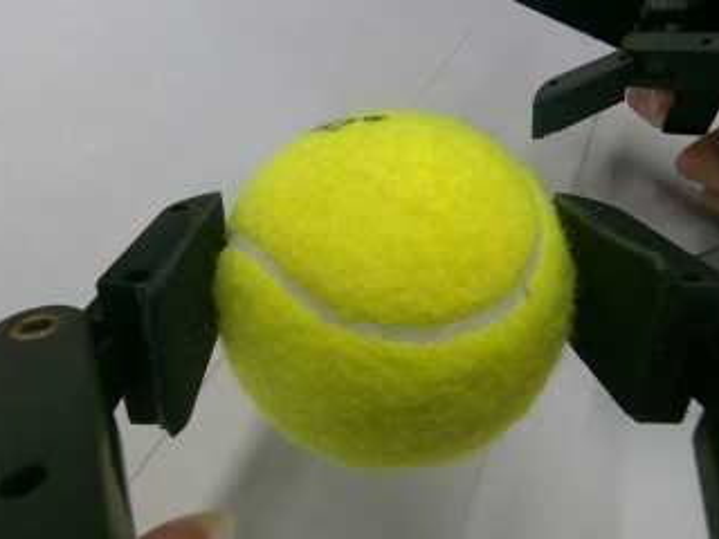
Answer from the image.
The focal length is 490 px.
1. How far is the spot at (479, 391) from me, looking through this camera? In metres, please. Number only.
0.065
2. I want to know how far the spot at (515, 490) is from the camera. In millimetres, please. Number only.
160
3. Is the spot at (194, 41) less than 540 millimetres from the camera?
Yep
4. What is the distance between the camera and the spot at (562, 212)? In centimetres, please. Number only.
9.7
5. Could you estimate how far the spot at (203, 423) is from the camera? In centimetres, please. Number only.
14.8
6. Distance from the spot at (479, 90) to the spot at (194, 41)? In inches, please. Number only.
6.2
